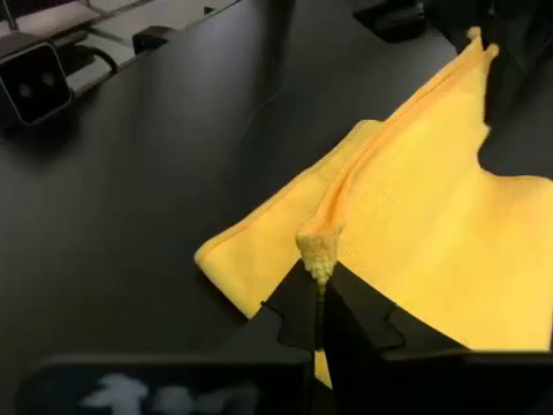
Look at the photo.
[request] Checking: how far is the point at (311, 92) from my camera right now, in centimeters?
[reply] 32.2
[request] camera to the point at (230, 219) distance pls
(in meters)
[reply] 0.217
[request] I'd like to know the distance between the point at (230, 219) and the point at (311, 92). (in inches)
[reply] 6.3
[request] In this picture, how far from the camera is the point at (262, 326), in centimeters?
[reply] 6.6
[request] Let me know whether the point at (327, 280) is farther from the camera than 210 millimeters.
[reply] No.
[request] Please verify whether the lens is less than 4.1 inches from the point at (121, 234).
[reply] No.
